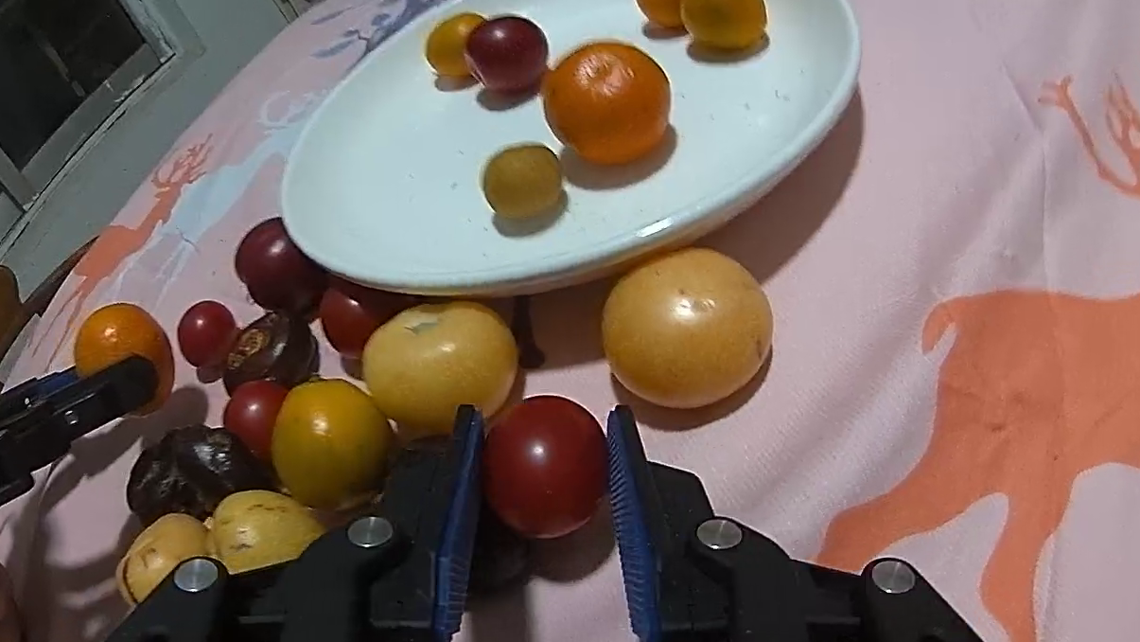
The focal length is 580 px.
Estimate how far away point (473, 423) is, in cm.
11.4
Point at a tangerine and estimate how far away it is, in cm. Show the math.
Location: (607, 102)
Edge pixels: (542, 104), (670, 104)
Apparent size = 670 − 542 = 128 px
Physical size ≈ 4.4 cm
Depth = focal length × physical size / apparent size = 580 × 4.4 / 128 = 19.9 cm
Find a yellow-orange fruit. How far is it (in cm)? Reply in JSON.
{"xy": [331, 441], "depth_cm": 14.1}
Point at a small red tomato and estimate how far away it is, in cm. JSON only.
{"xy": [544, 465], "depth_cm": 11.3}
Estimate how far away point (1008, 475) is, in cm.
9.9
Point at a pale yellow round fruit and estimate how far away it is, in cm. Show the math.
Location: (442, 365)
Edge pixels: (369, 393), (514, 337)
Apparent size = √((514 − 369)² + (393 − 337)²) = 155 px
Physical size ≈ 4.3 cm
Depth = focal length × physical size / apparent size = 580 × 4.3 / 155 = 16.1 cm
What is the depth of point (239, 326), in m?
0.244
